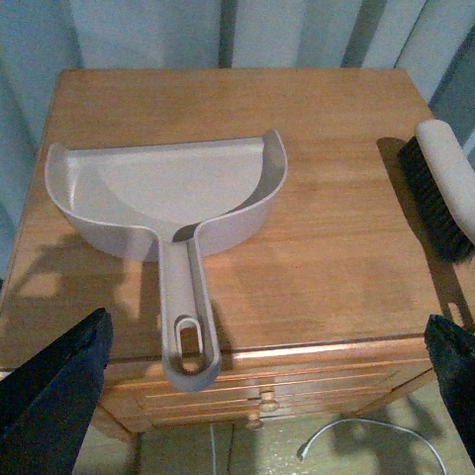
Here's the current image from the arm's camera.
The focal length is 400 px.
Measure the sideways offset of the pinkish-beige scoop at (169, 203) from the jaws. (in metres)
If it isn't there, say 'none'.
0.071 to the left
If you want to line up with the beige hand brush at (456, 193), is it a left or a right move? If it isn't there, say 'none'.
right
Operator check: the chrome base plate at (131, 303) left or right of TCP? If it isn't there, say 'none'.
none
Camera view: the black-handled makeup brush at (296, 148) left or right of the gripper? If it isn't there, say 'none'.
none
